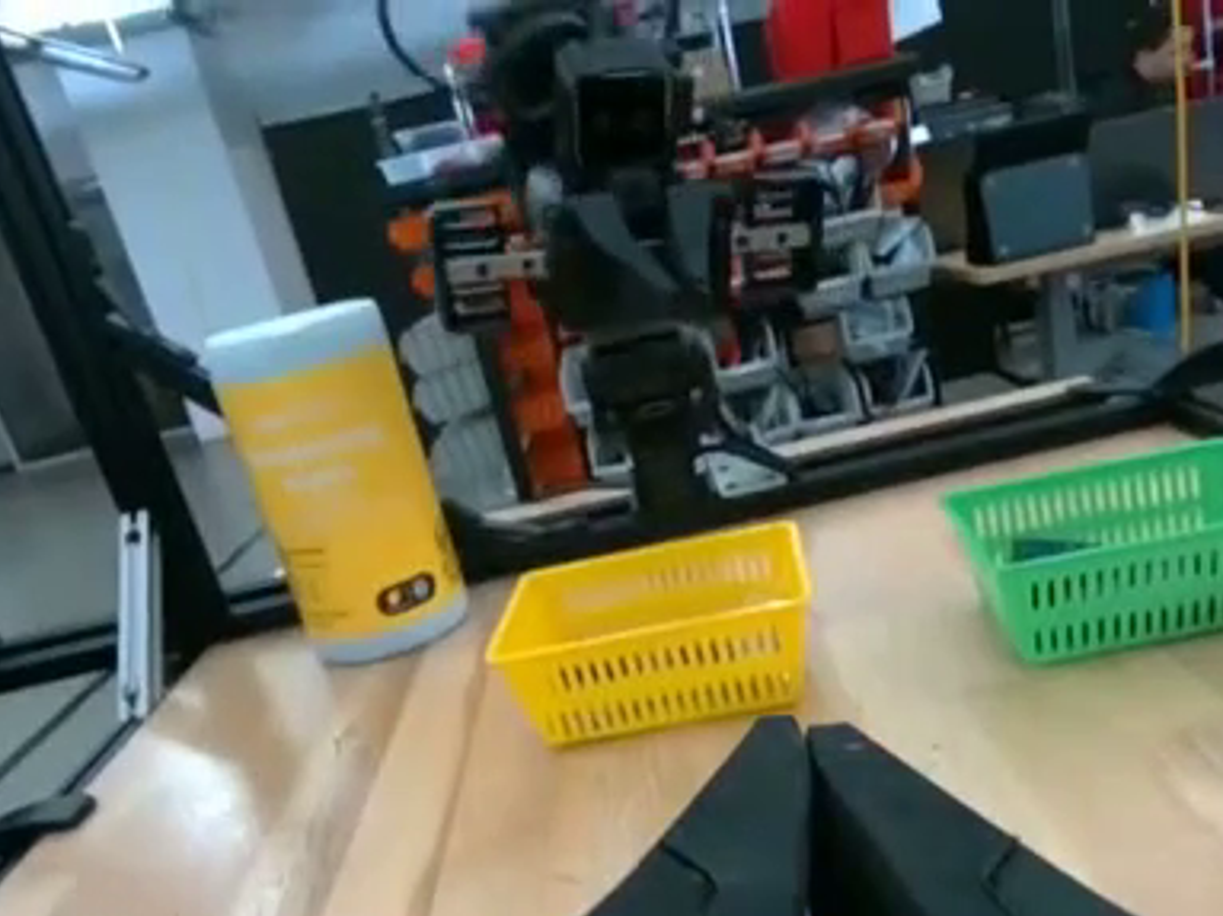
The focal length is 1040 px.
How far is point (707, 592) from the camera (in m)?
0.579
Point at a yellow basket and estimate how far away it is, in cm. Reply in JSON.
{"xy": [649, 636], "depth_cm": 46.8}
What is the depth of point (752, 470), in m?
0.781
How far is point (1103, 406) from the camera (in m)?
0.756
